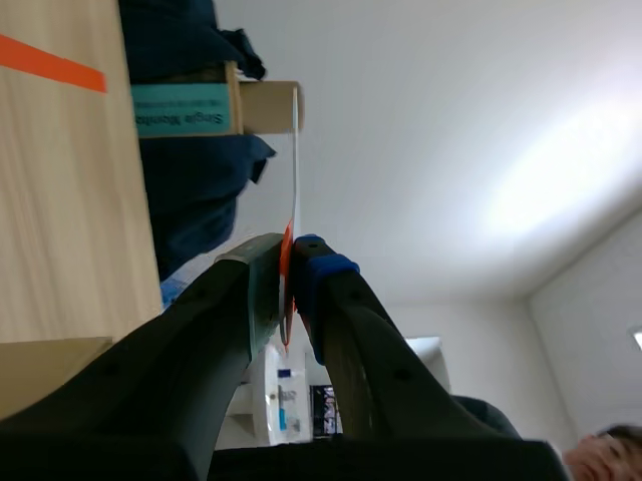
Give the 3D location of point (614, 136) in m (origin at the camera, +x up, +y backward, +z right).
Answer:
(0.335, -1.273, 0.947)

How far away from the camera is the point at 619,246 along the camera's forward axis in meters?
1.763

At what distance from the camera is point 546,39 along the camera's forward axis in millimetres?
975

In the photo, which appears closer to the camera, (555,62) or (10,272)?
(10,272)

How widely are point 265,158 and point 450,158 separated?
2.811 feet

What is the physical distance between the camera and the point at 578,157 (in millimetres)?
1353

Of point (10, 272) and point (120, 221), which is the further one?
point (120, 221)

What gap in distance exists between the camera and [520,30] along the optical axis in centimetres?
95.1

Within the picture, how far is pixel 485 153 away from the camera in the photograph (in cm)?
132.3

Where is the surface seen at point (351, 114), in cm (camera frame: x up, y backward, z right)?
(36.4, -115.3, 7.2)

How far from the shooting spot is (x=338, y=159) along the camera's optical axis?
1315 millimetres

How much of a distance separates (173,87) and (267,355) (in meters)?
1.842

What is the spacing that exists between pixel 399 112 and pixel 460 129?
8.55 inches

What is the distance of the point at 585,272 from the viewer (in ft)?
6.547

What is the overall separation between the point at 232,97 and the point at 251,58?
9.2 centimetres

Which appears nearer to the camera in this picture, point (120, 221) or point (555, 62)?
point (120, 221)

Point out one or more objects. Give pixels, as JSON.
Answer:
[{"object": "paddle", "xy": [295, 151]}]

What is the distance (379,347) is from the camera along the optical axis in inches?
2.85
